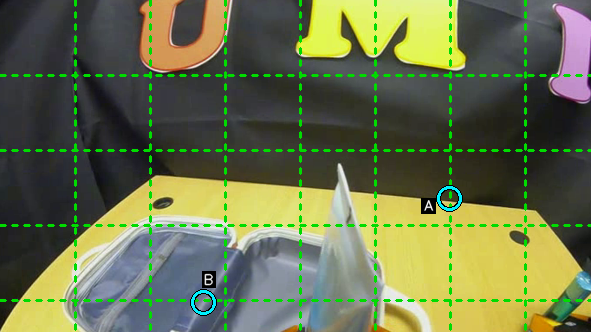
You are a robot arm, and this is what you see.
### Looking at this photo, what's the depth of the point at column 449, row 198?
59.2cm

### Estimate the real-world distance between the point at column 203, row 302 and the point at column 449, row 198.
58.7cm

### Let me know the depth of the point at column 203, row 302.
27.4cm

